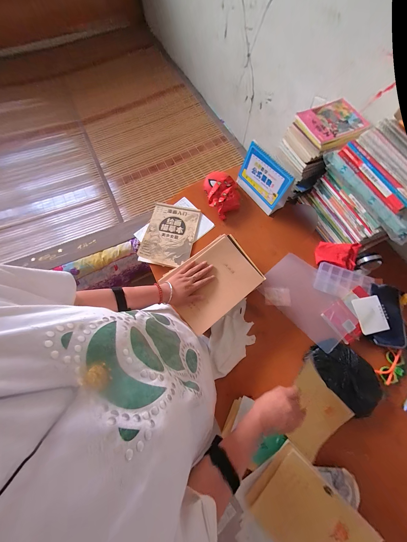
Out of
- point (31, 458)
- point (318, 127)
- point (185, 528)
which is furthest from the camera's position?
point (318, 127)

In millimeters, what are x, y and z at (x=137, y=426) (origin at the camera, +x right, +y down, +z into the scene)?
(-65, 151, 196)

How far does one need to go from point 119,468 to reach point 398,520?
76.6 centimetres

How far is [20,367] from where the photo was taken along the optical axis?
17.0cm

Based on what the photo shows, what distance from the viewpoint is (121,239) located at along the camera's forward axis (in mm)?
1060

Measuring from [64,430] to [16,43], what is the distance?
7.849ft

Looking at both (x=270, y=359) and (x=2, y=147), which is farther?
(x=2, y=147)

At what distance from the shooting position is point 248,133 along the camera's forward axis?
3.913ft

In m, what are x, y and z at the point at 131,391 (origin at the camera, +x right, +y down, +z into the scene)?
(-0.079, 0.133, 0.221)

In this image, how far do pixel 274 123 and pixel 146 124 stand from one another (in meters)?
0.813

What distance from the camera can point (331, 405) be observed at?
0.540 m

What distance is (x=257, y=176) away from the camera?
747mm

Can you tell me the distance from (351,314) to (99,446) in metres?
0.698

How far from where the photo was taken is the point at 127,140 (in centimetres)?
129.3

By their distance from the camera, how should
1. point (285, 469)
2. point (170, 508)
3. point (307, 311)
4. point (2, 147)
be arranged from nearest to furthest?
point (170, 508)
point (285, 469)
point (307, 311)
point (2, 147)

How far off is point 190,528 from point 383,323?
663mm

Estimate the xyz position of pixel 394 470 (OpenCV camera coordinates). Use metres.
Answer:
(0.508, 0.531, 0.534)

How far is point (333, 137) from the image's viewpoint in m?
0.595

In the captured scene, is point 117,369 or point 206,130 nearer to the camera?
point 117,369

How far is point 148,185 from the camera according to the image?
48.51 inches

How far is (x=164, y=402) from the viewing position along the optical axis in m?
0.229

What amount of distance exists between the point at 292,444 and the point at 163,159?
4.778 feet
